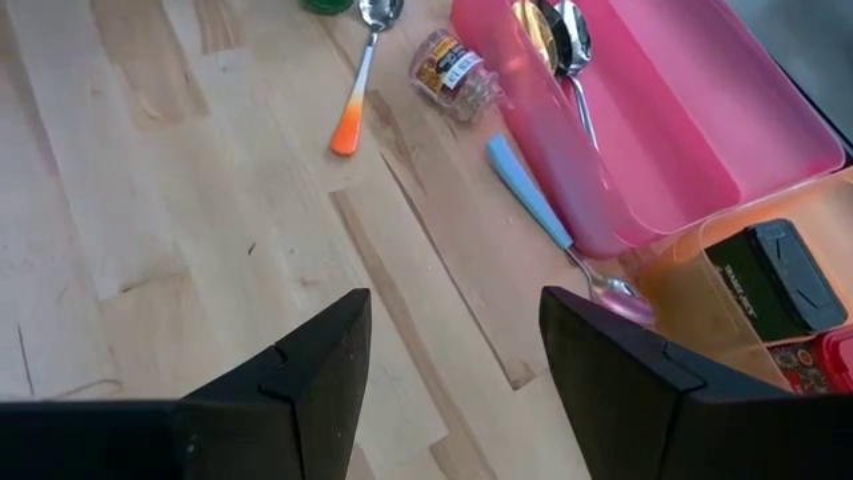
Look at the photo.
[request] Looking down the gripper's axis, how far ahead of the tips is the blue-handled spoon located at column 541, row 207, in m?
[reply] 0.180 meters in the pointing direction.
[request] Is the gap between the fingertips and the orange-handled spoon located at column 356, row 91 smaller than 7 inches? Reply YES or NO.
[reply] NO
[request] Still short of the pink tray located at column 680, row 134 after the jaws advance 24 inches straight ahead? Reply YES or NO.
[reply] NO
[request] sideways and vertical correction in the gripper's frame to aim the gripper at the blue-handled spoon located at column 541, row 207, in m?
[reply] Move 0.067 meters to the right and 0.027 meters down.
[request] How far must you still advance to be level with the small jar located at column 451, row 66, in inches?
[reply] 8.1 inches or so.
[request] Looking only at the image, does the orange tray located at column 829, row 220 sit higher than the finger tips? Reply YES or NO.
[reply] YES.
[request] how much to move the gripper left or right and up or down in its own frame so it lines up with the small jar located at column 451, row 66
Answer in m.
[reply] The sideways and vertical offset from the gripper's axis to the small jar located at column 451, row 66 is 0.006 meters to the right and 0.061 meters up.
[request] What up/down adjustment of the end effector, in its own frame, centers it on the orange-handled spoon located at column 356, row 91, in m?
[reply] Move 0.045 meters up.
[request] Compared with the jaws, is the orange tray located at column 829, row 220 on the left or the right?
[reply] right
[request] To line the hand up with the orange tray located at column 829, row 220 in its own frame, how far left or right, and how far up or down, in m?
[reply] The alignment correction needed for the orange tray located at column 829, row 220 in the gripper's frame is 0.311 meters to the right and 0.052 meters down.
